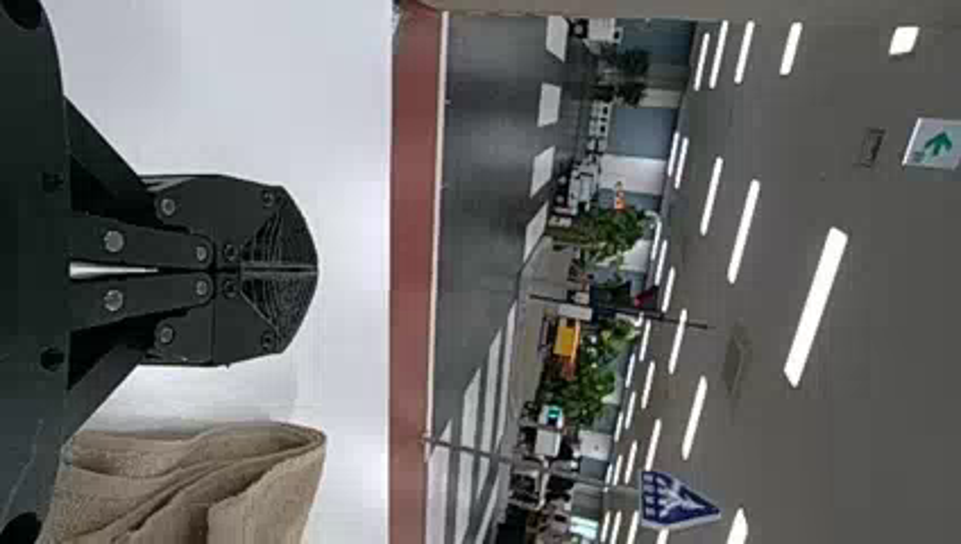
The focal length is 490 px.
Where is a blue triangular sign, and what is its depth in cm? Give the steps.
Location: (678, 508)
Edges: (642, 500), (708, 500)
Apparent size = 708 - 642 = 66 px
Actual size ~ 43.1 cm
Distance = focal length * actual size / apparent size = 490 * 43.1 / 66 = 320.0 cm
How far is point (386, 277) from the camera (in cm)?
56.7
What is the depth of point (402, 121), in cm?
261.4
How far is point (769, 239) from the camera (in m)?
5.04
